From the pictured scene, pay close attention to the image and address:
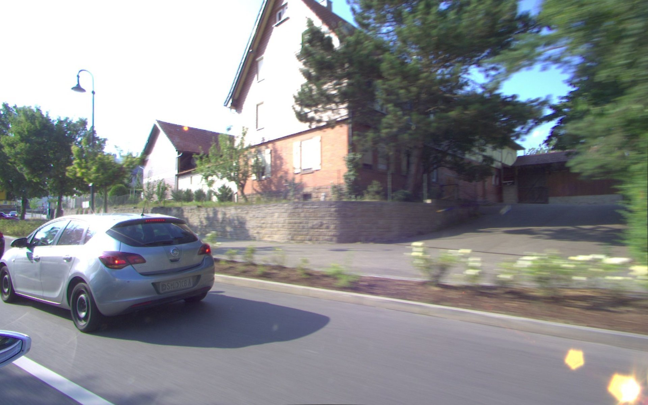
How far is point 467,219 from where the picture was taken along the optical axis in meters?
17.0

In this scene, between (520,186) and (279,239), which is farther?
(520,186)

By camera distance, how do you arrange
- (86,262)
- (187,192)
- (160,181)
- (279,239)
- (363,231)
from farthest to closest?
(160,181) → (187,192) → (279,239) → (363,231) → (86,262)

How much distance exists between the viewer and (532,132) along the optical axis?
11.6 metres

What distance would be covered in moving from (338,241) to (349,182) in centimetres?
319

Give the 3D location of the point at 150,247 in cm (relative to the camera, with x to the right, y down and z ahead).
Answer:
(-215, 46, 409)

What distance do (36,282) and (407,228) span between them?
11830 mm

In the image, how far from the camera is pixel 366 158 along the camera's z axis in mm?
16866

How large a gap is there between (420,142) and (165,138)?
30.1m

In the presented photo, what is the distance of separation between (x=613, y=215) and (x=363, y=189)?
1249 cm

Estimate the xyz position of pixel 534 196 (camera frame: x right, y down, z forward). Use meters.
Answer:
(22.01, -1.23, 34.64)

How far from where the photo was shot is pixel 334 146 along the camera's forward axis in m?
16.5

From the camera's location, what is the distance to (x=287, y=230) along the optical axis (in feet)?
46.6

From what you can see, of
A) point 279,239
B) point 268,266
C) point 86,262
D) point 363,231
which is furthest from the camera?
point 279,239

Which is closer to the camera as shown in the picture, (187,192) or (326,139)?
(326,139)

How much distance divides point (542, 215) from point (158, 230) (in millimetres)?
19317

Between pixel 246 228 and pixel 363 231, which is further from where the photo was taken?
pixel 246 228

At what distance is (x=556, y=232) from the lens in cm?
1275

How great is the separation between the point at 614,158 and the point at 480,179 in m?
8.84

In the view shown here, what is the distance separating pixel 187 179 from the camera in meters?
30.4

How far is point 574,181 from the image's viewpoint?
3243 cm

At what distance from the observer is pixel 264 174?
21608mm

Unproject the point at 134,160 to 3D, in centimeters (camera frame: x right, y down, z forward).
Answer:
(-751, -184, 1308)
